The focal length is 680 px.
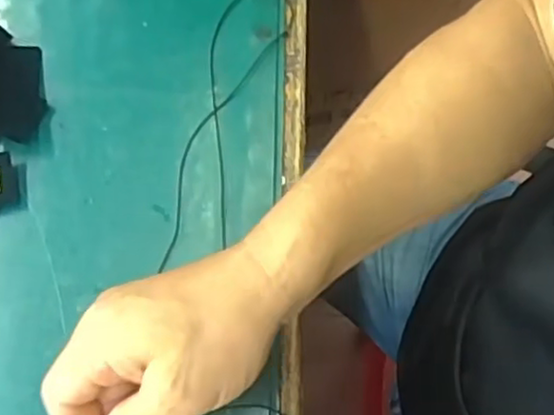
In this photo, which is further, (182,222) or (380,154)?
(182,222)

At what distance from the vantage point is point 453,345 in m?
0.452

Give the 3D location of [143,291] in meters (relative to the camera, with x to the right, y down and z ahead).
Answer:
(-0.062, 0.039, 0.315)

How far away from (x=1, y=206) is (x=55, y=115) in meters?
0.069

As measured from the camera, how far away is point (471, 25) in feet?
1.184

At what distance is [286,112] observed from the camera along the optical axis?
0.440 metres

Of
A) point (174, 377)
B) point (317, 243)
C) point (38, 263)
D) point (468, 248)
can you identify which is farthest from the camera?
point (468, 248)

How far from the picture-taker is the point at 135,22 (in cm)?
46.5

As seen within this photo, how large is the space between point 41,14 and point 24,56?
33 mm

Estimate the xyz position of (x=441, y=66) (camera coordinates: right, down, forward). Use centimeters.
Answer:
(8.6, -7.4, 35.7)

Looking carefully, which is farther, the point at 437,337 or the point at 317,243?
the point at 437,337

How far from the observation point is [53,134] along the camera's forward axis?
44.4 cm

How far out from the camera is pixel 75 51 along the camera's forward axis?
1.513ft

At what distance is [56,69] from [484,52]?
27.5 cm

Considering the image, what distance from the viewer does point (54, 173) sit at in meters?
0.436

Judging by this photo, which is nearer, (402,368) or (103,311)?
(103,311)

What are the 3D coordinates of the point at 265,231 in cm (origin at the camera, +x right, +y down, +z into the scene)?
(-0.6, 1.2, 33.0)

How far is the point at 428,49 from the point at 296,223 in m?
0.124

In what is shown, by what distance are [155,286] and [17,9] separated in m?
0.260

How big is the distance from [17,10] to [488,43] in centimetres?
31.5

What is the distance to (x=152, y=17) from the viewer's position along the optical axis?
0.464 meters

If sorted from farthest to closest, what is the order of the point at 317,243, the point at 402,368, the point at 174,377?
the point at 402,368 > the point at 317,243 > the point at 174,377

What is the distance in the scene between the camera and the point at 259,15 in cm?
46.0
